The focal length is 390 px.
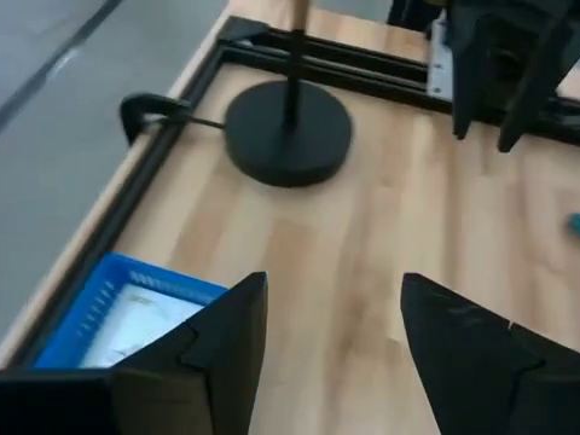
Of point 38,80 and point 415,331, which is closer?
point 415,331

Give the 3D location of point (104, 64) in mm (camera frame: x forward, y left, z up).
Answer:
(1794, 840, 694)

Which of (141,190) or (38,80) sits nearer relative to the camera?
(141,190)

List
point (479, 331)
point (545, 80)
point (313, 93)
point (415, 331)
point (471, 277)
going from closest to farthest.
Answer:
1. point (479, 331)
2. point (415, 331)
3. point (545, 80)
4. point (471, 277)
5. point (313, 93)

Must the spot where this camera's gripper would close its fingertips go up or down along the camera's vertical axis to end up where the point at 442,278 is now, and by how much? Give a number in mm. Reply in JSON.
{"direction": "down", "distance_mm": 41}

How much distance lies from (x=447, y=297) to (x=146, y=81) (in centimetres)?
189.8

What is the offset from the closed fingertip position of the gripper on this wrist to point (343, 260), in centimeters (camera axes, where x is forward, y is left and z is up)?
(28.1, -4.1, -2.3)

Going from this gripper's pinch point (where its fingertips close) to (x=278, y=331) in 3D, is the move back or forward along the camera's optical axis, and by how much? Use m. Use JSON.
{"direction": "forward", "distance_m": 0.238}

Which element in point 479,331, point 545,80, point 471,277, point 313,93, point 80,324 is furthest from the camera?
point 313,93

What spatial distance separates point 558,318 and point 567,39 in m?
0.320

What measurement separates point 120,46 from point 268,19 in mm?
1582

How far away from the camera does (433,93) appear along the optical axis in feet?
1.667

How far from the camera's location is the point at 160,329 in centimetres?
30.5

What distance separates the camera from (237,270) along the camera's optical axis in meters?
0.377

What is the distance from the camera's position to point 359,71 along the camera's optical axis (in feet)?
1.724

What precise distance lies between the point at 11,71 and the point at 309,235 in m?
1.901

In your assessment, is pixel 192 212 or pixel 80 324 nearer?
pixel 80 324

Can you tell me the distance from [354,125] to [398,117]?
2.44 inches

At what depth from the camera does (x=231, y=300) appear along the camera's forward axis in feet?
0.280

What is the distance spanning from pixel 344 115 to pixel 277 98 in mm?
84

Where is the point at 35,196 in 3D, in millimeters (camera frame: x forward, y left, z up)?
(1376, 884, 74)

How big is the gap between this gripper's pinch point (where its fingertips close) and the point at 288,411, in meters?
0.244

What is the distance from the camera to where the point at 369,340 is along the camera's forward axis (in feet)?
1.140

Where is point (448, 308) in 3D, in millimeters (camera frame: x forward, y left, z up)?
(80, -33, -19)

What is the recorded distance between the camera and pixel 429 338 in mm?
86

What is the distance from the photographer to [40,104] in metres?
1.619

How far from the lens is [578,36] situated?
0.480ft
